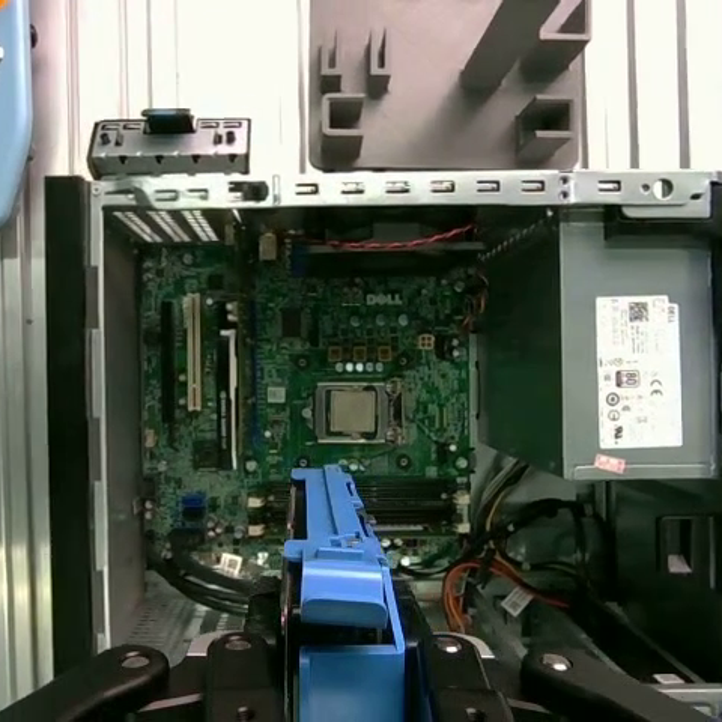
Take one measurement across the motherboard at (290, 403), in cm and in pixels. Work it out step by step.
Actual size ≈ 24.3 cm
Edges: (143, 404), (469, 402)
Size in the image = √((469 − 143)² + (404 − 402)²) = 326 px
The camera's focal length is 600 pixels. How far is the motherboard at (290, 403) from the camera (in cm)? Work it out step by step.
Distance from the camera = focal length × actual size ÷ size in the image = 600 × 24.3 ÷ 326 = 44.7 cm
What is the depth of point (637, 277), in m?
0.30
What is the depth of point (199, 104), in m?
0.46
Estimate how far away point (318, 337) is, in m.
0.44
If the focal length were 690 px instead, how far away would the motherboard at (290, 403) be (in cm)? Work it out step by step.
Distance from the camera = focal length × actual size ÷ size in the image = 690 × 24.3 ÷ 326 = 51.4 cm
